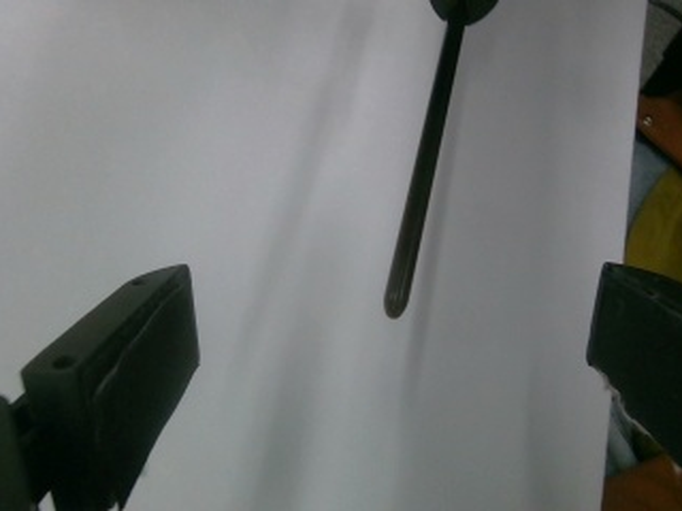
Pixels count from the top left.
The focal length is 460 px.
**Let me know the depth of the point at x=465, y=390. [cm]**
17.3 cm

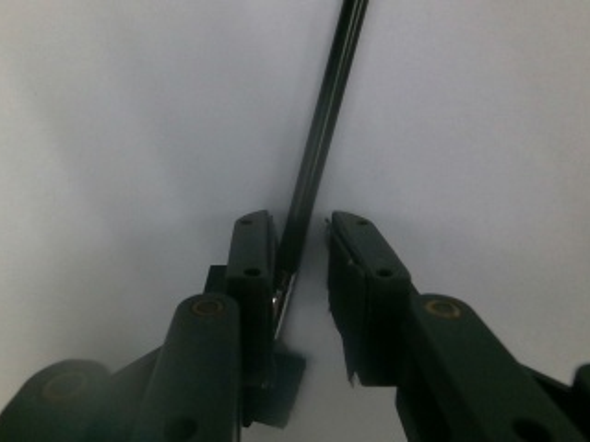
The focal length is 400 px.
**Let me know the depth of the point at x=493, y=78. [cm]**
10.3 cm

